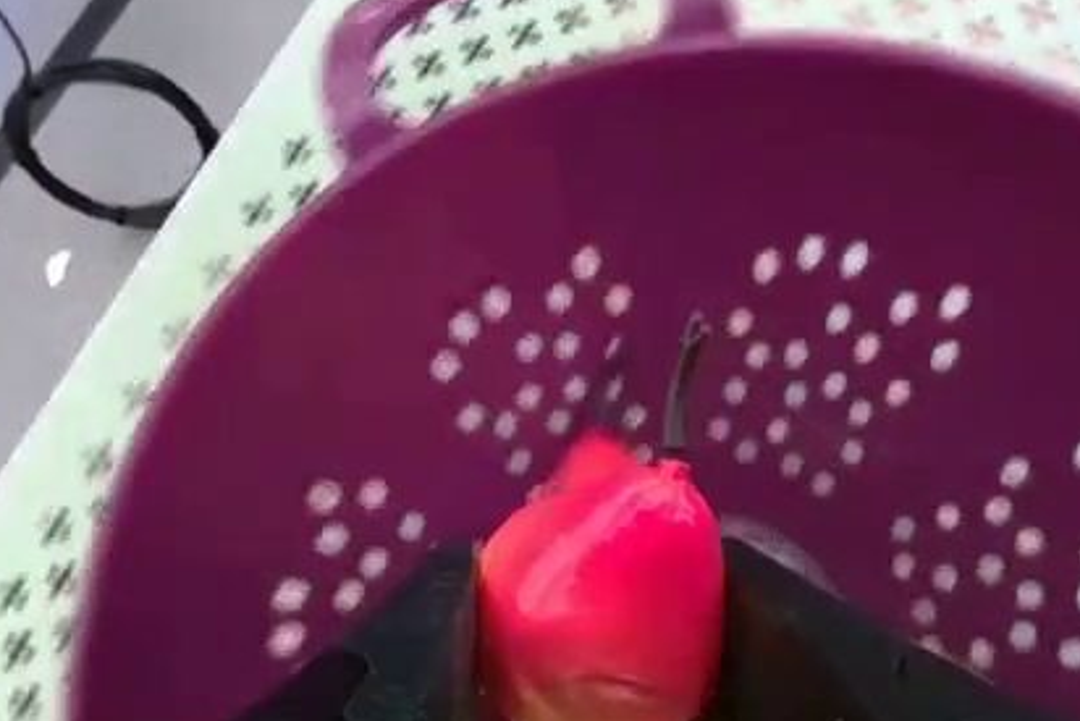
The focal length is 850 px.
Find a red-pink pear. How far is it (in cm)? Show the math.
Position in the image: (601, 593)
Edge pixels: (488, 537), (719, 537)
Size in the image = 719 - 488 = 231 px
Real size ≈ 2.5 cm
Depth = focal length · real size / size in the image = 850 · 2.5 / 231 = 9.2 cm
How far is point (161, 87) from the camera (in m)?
1.141
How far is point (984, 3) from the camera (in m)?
0.162
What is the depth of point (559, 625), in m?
0.088
